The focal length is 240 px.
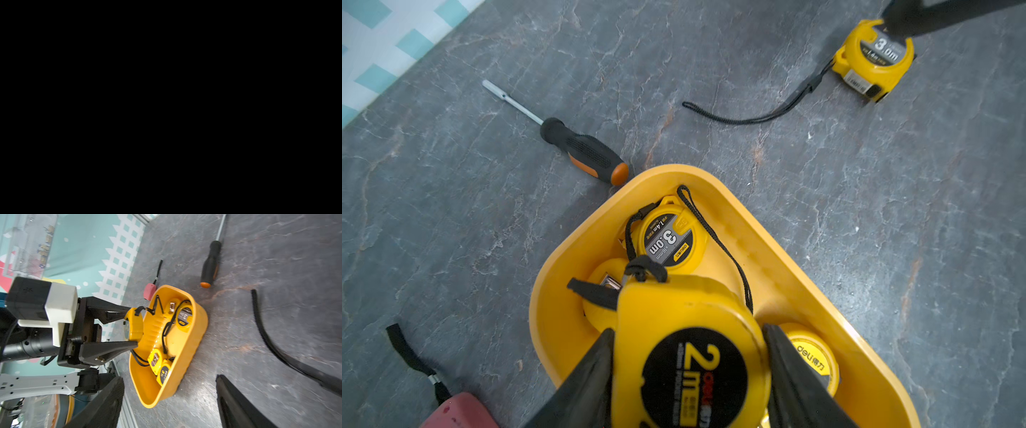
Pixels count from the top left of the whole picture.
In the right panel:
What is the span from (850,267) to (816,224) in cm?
4.6

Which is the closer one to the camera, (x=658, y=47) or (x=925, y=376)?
(x=925, y=376)

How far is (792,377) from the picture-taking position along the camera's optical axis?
0.200 ft

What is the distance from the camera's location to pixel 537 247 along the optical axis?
23.5 cm

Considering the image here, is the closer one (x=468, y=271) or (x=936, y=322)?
(x=936, y=322)

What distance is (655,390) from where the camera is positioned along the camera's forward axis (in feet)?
0.244

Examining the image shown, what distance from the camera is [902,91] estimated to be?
0.800 ft

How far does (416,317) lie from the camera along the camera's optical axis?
0.753 feet

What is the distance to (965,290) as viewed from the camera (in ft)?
0.679

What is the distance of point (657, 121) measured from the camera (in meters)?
0.252

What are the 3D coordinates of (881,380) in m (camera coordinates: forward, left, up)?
(0.146, -0.119, -0.100)

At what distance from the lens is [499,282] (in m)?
0.231

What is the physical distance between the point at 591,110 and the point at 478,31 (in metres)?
0.180

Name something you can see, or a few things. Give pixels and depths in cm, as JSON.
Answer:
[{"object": "black-and-orange screwdriver", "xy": [579, 148], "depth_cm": 21.8}]

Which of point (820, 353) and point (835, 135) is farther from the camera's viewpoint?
point (835, 135)

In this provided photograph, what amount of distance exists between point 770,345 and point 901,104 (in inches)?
11.29

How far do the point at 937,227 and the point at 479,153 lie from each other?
46.1cm

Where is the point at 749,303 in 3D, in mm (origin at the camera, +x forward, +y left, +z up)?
(205, -53, -77)
